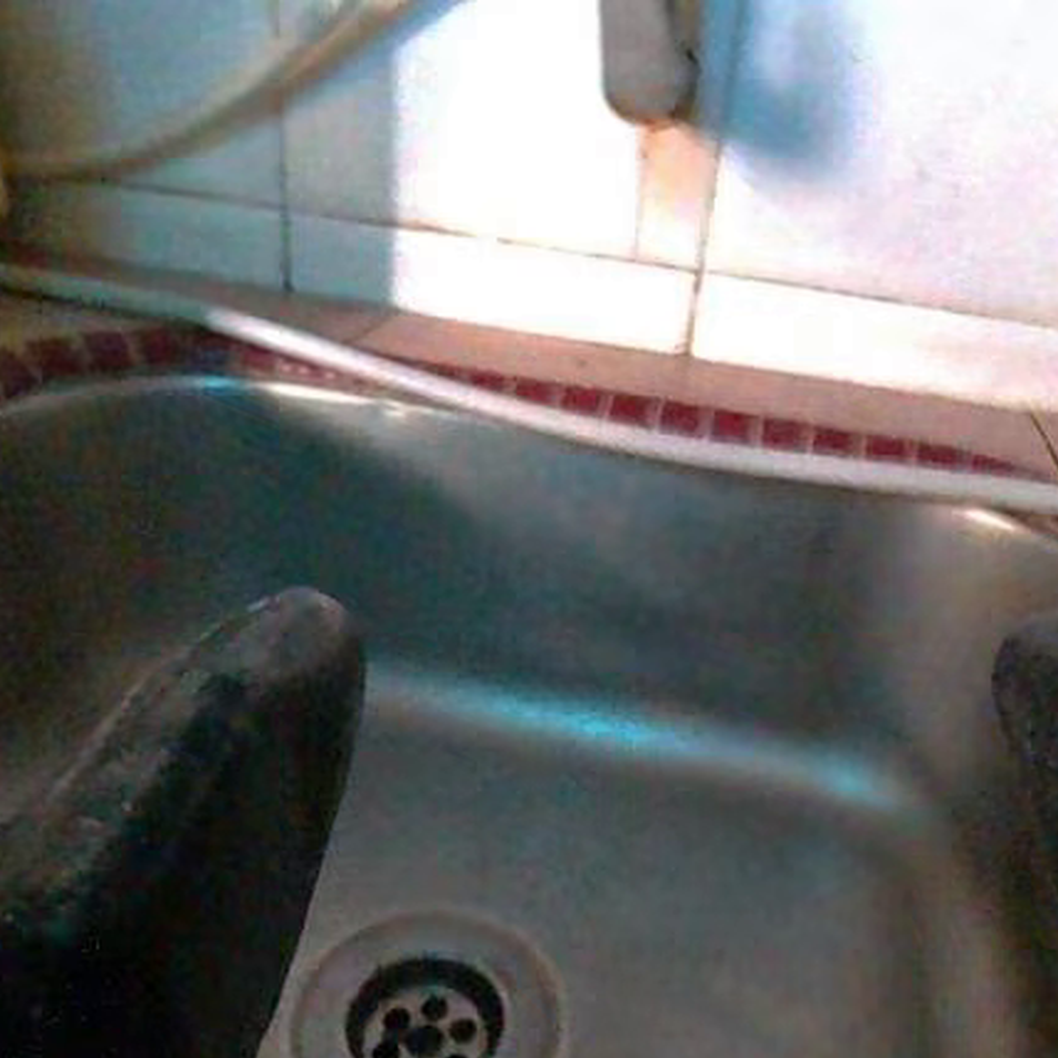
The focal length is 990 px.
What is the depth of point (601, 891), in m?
0.368
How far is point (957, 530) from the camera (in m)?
0.344
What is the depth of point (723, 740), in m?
0.412
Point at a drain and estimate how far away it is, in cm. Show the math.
Pixel: (428, 1014)
Endpoints: (295, 1029), (554, 1029)
Size in pixels = 554 - 295 = 259 px
True size ~ 8.2 cm
Distance from the camera = focal length * true size / size in pixels = 990 * 8.2 / 259 = 31.3 cm
